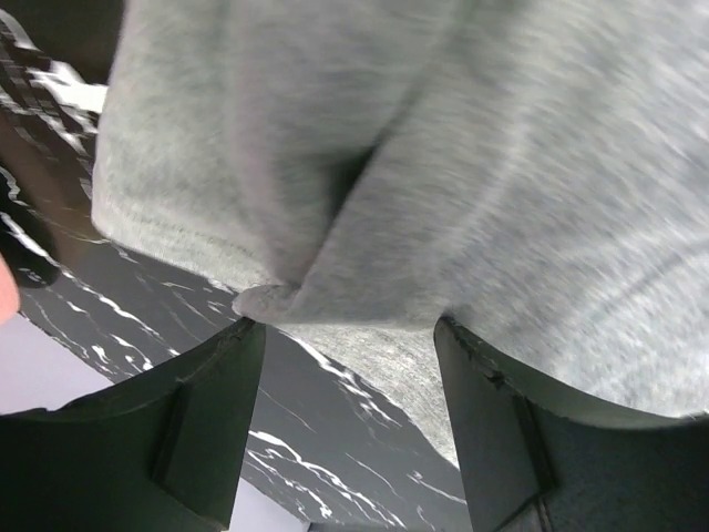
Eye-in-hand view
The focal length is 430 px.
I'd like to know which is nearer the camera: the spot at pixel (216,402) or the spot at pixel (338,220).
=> spot at pixel (216,402)
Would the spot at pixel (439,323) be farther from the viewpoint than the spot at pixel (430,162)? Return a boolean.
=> true
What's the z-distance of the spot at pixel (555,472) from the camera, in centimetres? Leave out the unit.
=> 6.4
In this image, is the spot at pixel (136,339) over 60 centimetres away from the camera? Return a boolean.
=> false
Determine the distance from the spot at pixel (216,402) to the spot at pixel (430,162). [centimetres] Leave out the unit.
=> 8.0
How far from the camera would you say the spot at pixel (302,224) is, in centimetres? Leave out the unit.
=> 13.6
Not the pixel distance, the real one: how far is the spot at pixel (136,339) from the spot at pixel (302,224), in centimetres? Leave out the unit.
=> 17.9
